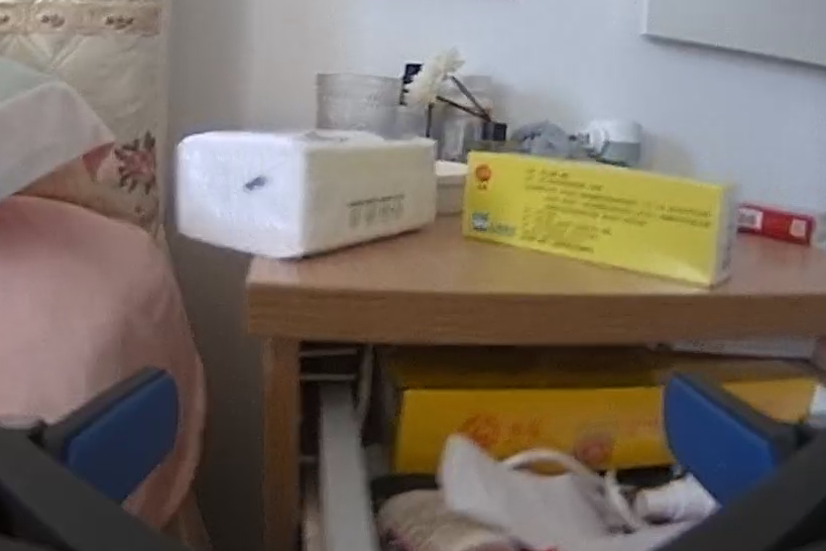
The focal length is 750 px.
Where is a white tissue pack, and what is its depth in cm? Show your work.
Pixel: (258, 192)
Opposite edges: (305, 131), (306, 254)
Apparent size = √((306 - 305)² + (254 - 131)²) = 123 px
Real size ≈ 5.9 cm
Distance = focal length · real size / apparent size = 750 · 5.9 / 123 = 36.0 cm
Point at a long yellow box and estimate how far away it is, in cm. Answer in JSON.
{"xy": [633, 219], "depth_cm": 38.8}
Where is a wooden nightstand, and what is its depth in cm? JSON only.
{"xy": [426, 288], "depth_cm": 33.2}
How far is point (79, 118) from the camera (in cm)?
42.5
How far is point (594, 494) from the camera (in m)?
0.360
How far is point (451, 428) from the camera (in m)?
0.356
